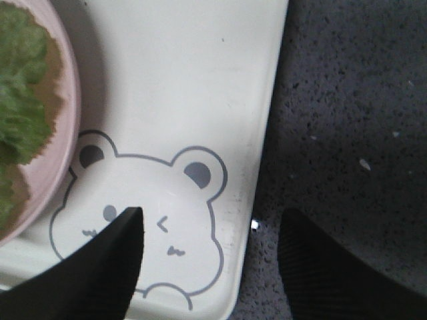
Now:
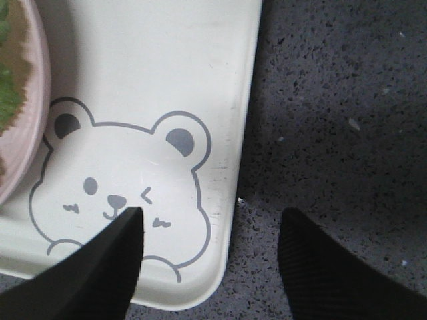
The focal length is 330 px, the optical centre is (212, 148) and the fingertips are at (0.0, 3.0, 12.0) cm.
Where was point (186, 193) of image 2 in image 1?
[201, 223]
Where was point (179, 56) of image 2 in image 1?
[200, 96]
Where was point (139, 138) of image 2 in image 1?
[159, 169]
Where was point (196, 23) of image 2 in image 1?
[217, 67]
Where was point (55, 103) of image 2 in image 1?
[82, 135]
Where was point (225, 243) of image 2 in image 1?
[238, 273]
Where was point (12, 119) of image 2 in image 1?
[41, 149]
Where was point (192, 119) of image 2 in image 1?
[209, 153]
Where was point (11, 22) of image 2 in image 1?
[48, 62]
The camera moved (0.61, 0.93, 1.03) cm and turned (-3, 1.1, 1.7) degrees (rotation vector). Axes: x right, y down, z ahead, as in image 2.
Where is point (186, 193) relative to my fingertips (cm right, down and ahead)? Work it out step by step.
Match in image 1: (201, 223)
Lens distortion: small, but the shift is too small to rely on once the turn is undone
Depth ≈ 19.0 cm
Right of the camera = (x - centre x) × depth / focal length = (186 - 212) × 19.0 / 330 = -1.5 cm
Down from the camera = (y - centre y) × depth / focal length = (193 - 148) × 19.0 / 330 = 2.6 cm
From the fingertips = (right, down, depth) - fingertips = (-1.5, 2.6, 19.0) - (0.0, 3.0, 12.0) = (-1.5, -0.4, 7.0) cm
Between the fingers? no
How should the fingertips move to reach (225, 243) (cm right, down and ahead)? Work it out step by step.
Match in image 1: (238, 273)
Lens distortion: small, but the shift is too small to rely on once the turn is undone
Depth ≈ 18.4 cm
Right of the camera = (x - centre x) × depth / focal length = (225 - 212) × 18.4 / 330 = 0.7 cm
Down from the camera = (y - centre y) × depth / focal length = (243 - 148) × 18.4 / 330 = 5.3 cm
From the fingertips = (right, down, depth) - fingertips = (0.7, 5.3, 18.4) - (0.0, 3.0, 12.0) = (0.7, 2.3, 6.4) cm
Between the fingers? no
